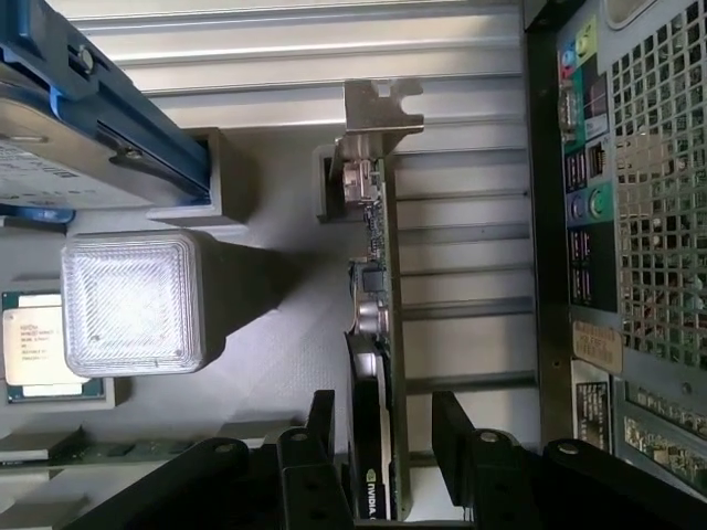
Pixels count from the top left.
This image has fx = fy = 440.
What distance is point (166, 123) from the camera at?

14.2 cm

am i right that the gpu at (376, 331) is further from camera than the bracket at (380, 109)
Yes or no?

yes

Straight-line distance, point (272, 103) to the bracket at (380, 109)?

14.1 cm

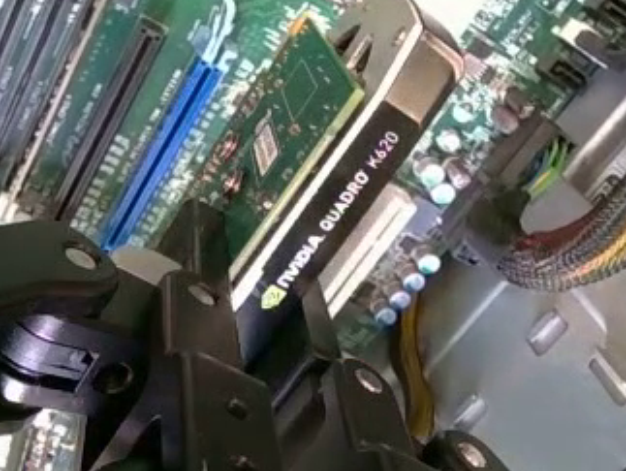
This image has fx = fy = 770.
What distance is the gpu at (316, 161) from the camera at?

12.5 cm

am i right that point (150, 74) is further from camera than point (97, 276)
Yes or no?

yes

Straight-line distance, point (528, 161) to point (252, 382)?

18.2 cm

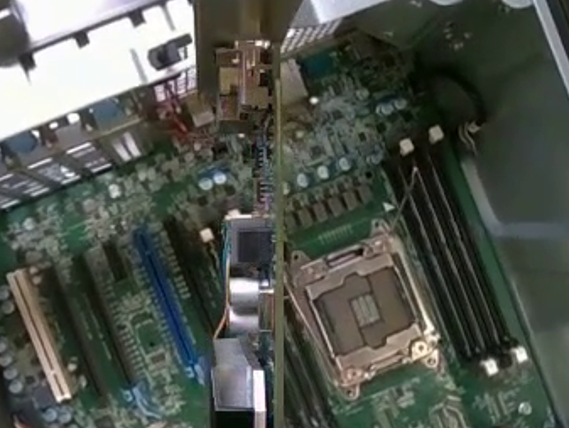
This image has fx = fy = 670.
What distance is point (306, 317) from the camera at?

42.6 cm

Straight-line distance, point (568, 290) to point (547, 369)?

8.0 cm

